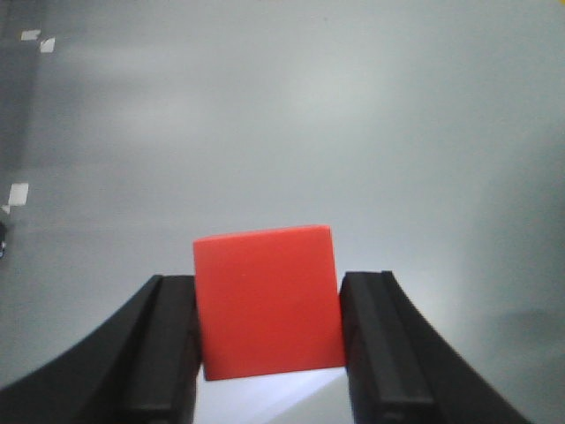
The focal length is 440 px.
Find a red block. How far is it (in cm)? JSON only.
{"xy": [267, 299], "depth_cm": 10.9}
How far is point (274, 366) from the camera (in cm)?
10.8
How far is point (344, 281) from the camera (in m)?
0.109
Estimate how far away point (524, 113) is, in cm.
147.0
